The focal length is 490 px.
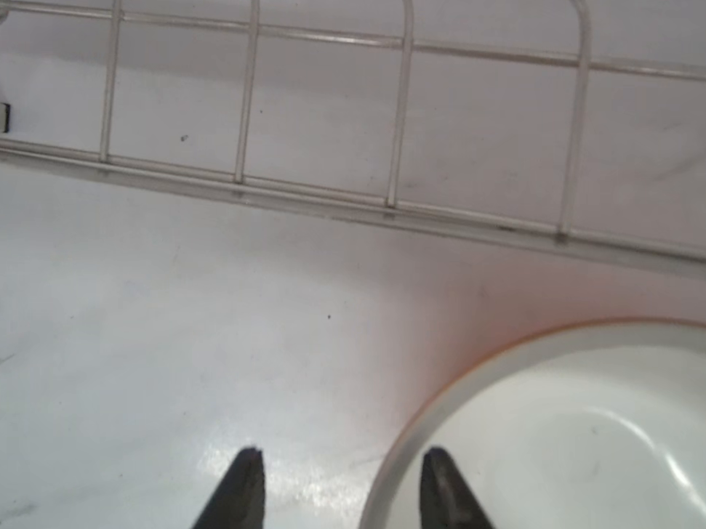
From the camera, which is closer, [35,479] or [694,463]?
[694,463]

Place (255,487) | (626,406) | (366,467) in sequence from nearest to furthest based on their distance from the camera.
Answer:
(255,487) → (626,406) → (366,467)

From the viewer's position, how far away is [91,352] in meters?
0.179

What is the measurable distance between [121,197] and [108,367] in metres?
0.057

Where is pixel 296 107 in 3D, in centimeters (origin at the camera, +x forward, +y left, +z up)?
(15.3, 1.9, 4.8)

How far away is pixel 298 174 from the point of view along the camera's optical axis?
0.158 m

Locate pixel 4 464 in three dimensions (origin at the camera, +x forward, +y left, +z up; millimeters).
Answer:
(190, 132, -69)

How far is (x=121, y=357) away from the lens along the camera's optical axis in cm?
17.7

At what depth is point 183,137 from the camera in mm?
161

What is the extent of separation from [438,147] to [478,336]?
5.7cm

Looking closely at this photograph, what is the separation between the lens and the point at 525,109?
0.142 meters

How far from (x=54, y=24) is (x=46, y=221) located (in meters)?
0.066

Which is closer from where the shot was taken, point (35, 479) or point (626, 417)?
point (626, 417)

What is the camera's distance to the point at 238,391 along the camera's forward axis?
0.172 m

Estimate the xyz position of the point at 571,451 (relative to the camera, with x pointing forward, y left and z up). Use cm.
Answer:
(15.0, -6.3, -4.9)

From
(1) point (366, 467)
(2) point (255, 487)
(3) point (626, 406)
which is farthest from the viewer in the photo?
(1) point (366, 467)

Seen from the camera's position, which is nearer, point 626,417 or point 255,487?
point 255,487

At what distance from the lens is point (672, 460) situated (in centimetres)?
14.6

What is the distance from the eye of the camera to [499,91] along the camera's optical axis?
14.2 cm

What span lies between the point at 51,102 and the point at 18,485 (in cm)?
13.4

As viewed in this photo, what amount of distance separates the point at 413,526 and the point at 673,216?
115 mm

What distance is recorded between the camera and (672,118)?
0.448 ft
